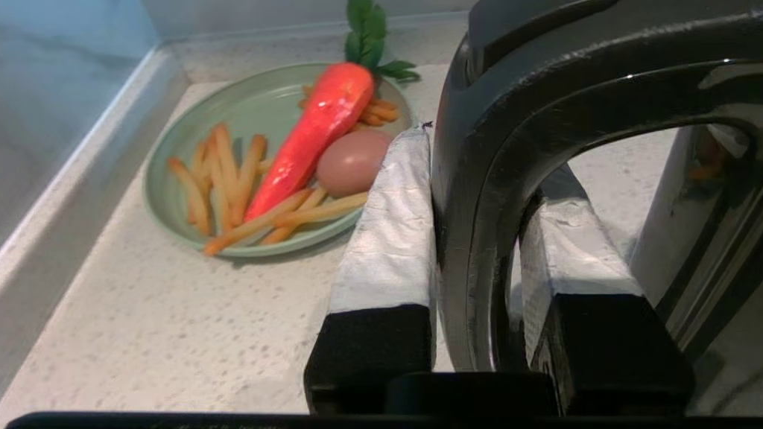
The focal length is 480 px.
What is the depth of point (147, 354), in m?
0.28
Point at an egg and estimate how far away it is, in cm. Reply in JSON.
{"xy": [351, 163], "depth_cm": 31.9}
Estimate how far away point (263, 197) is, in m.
0.33
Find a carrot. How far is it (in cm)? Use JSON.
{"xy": [314, 130], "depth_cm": 34.4}
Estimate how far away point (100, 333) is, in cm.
28.8
